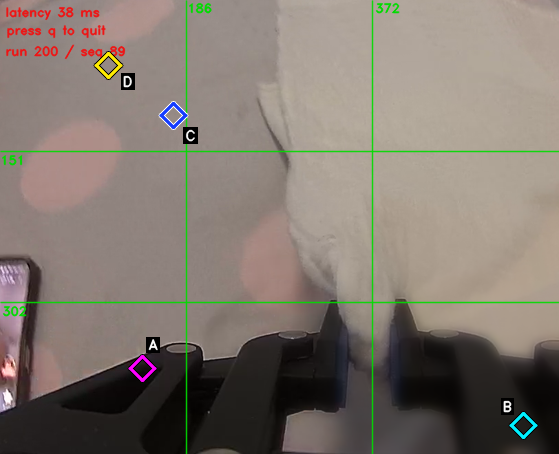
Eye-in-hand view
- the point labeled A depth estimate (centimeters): 9.5
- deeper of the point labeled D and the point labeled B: point labeled D
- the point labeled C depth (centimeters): 33.4
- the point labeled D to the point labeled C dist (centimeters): 8.6
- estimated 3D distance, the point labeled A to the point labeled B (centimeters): 6.9
